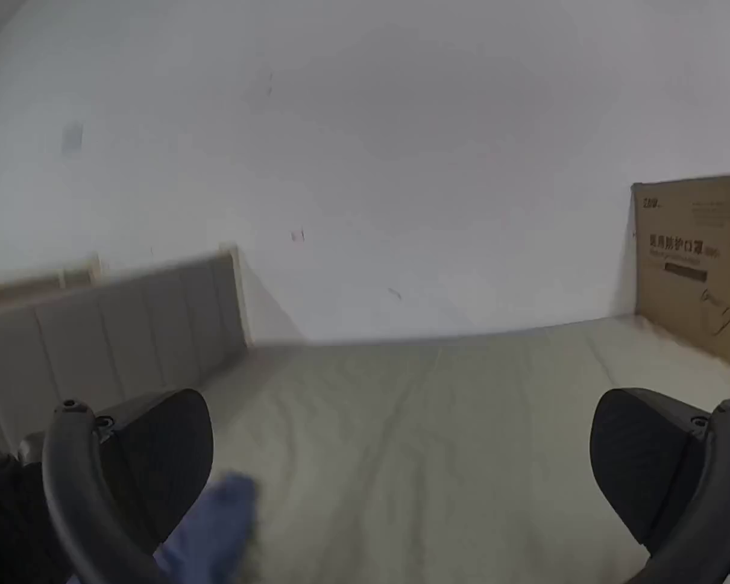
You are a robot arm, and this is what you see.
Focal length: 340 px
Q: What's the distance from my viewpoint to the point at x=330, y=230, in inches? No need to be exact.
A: approx. 47 inches
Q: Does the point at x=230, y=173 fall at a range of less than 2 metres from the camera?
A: yes
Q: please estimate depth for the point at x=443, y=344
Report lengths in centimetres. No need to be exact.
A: approx. 111 centimetres
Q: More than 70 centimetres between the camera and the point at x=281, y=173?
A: yes
